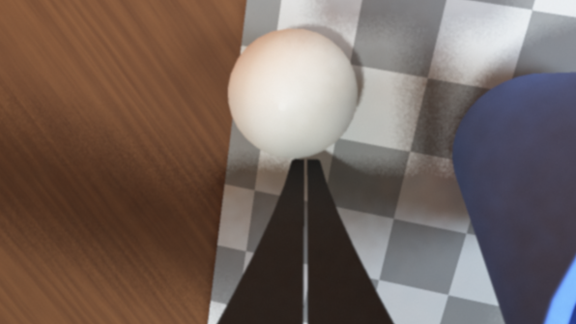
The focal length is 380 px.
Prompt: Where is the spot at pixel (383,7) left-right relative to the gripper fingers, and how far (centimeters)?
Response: Best guess: 2.9 cm to the right.

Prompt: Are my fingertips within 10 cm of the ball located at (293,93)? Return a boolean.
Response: True

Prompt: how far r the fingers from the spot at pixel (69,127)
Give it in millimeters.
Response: Close to 109 mm.

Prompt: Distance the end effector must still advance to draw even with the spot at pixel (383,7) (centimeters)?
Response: 2.2 cm more.

